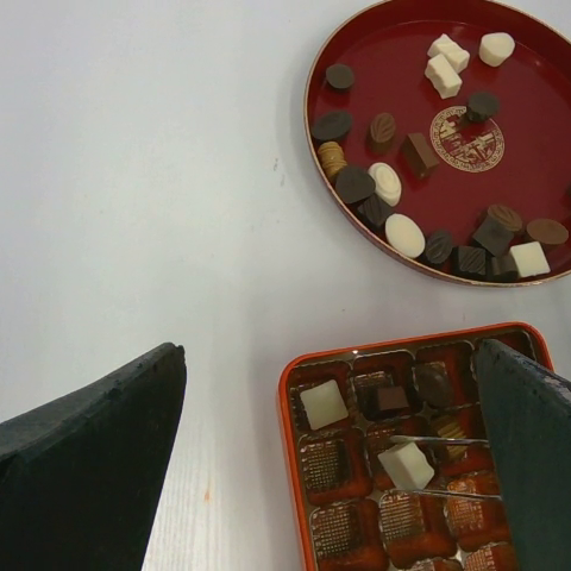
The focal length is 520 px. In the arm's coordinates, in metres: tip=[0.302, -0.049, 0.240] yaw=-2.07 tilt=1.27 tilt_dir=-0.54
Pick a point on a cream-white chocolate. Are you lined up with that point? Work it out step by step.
Cream-white chocolate: pixel (405, 465)
Where the gripper would land if lowered straight down: (295, 425)
Offset right in the picture ≈ 0.075 m
Offset up in the picture ≈ -0.022 m
Picture right, in the arm's axes = (cos(yaw), sin(yaw)) = (cos(-2.07), sin(-2.07)) = (-0.479, -0.878)
Picture up, in the arm's axes = (-sin(yaw), cos(yaw)) = (0.878, -0.479)
Move = offset right × picture right + offset up × picture up = 0.075 × (-0.479, -0.878) + (-0.022) × (0.878, -0.479) = (-0.055, -0.055) m
New position = tip + move = (0.302, -0.049) + (-0.055, -0.055) = (0.247, -0.104) m
Distance to move = √((-0.055)² + (-0.055)²) = 0.078 m
Lined up (within 0.02 m)? 0.078 ≥ 0.02, so no
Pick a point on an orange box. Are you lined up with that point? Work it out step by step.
Orange box: pixel (328, 465)
Where the gripper would land if lowered straight down: (295, 425)
Offset right in the picture ≈ 0.024 m
Offset up in the picture ≈ -0.021 m
Picture right, in the arm's axes = (cos(yaw), sin(yaw)) = (cos(-2.07), sin(-2.07)) = (-0.479, -0.878)
Picture up, in the arm's axes = (-sin(yaw), cos(yaw)) = (0.878, -0.479)
Move = offset right × picture right + offset up × picture up = 0.024 × (-0.479, -0.878) + (-0.021) × (0.878, -0.479) = (-0.030, -0.011) m
New position = tip + move = (0.302, -0.049) + (-0.030, -0.011) = (0.272, -0.060) m
Distance to move = √((-0.030)² + (-0.011)²) = 0.032 m
Lined up (within 0.02 m)? 0.032 ≥ 0.02, so no
